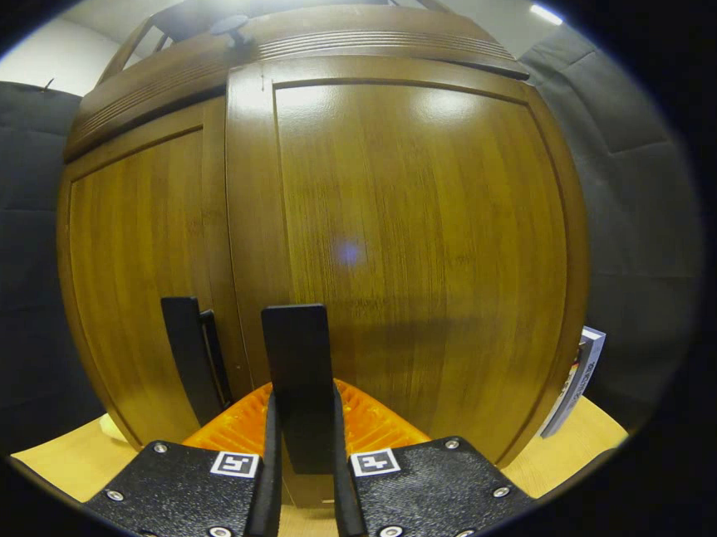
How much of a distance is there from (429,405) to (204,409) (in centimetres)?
15.4

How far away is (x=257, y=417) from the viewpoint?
93mm

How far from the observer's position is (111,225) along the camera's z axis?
142 millimetres

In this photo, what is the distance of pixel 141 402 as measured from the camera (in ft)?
0.528

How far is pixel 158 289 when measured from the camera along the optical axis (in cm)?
15.2

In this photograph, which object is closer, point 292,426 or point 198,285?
point 292,426

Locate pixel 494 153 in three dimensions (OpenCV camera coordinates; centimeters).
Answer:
(9.6, -8.5, 14.8)

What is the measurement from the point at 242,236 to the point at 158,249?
73 millimetres

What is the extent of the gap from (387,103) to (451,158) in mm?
56

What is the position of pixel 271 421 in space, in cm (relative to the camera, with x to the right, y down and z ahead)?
(-3.3, 7.4, 9.1)

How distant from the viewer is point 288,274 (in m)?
0.146

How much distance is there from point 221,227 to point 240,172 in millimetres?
40

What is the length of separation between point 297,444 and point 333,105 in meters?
0.222

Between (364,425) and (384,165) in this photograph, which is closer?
(364,425)

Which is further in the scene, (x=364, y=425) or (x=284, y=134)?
(x=284, y=134)

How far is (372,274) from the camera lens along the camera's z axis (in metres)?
0.150

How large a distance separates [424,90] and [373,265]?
5.53 inches

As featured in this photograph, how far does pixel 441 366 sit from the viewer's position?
0.529 ft

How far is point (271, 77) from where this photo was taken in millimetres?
129

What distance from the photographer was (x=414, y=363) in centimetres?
15.9

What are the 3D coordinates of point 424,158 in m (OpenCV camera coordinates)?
(0.043, -0.073, 0.145)
